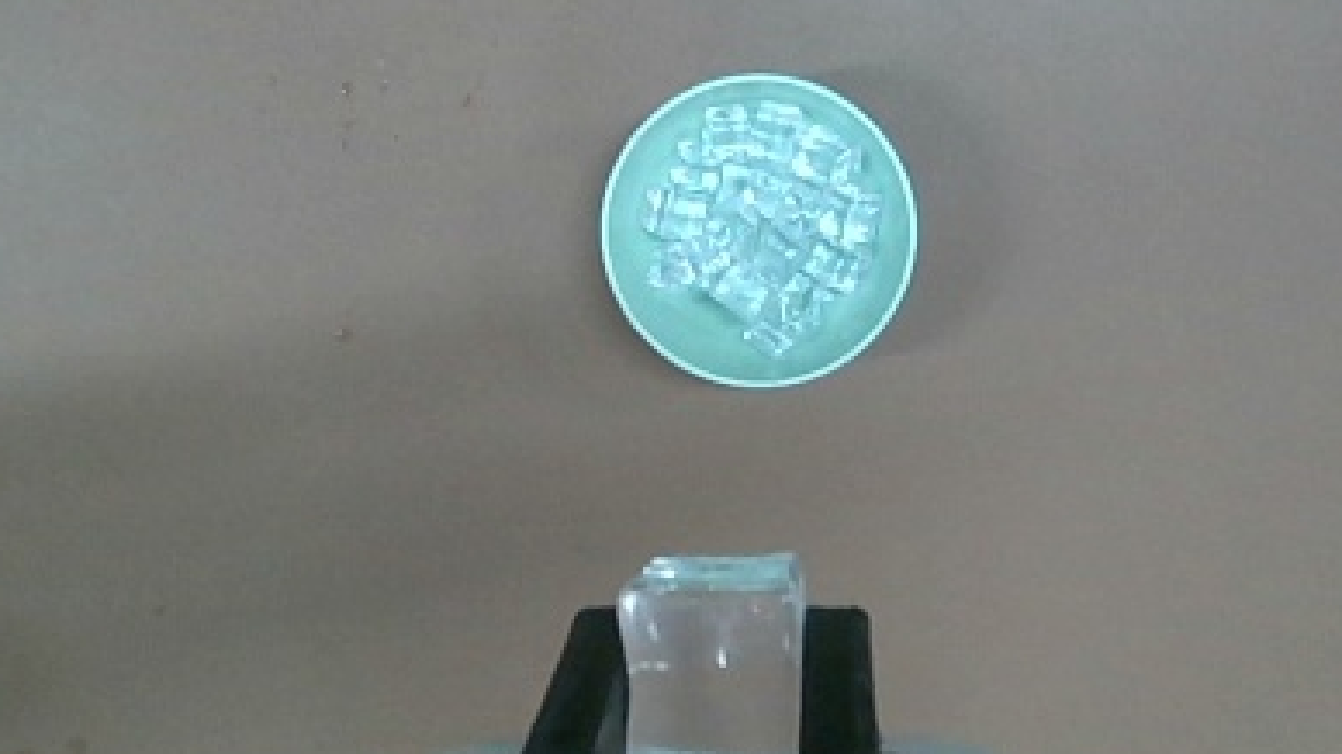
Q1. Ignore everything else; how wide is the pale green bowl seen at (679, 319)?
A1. ~136 millimetres

